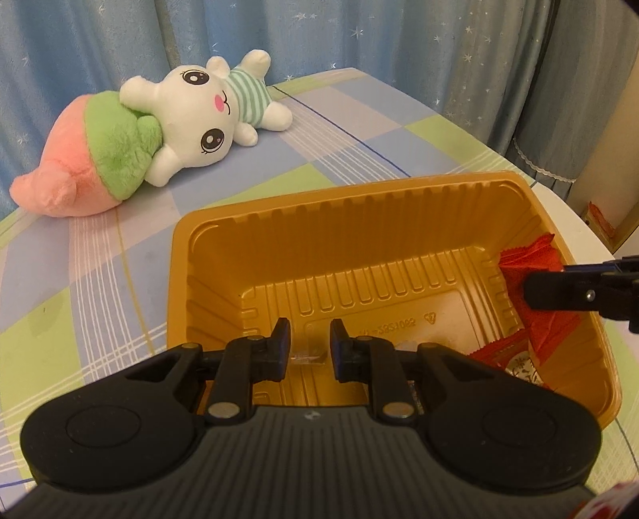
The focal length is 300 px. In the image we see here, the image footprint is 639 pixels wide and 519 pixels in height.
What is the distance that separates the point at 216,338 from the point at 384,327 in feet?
0.383

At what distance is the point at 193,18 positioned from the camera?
13.61 inches

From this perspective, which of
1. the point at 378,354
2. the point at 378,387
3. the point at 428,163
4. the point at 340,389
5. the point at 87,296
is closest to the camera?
the point at 378,387

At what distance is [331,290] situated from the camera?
0.739 feet

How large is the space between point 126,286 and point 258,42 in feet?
1.605

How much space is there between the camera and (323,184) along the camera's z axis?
0.297 meters

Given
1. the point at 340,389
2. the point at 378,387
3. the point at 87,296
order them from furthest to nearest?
the point at 87,296, the point at 340,389, the point at 378,387

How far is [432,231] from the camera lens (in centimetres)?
22.2

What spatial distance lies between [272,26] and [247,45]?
65 mm

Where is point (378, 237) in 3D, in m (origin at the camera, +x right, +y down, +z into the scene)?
(0.048, -0.012, 0.215)

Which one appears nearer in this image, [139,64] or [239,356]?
[239,356]

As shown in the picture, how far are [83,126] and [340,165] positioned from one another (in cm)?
27.8

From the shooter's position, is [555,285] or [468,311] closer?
[555,285]

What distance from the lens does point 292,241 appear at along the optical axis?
8.05 inches

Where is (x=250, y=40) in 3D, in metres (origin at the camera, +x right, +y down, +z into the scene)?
(-0.117, -0.406, 0.454)

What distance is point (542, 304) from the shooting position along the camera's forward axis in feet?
0.375

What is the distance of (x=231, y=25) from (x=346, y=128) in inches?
13.11

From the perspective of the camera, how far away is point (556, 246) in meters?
0.166

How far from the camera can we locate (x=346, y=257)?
0.224m

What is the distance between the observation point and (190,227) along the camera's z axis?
0.180 meters

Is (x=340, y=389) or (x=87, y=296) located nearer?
(x=340, y=389)

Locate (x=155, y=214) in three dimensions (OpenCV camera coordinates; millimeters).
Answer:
(-167, -41, 284)

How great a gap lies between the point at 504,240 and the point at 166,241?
308 mm
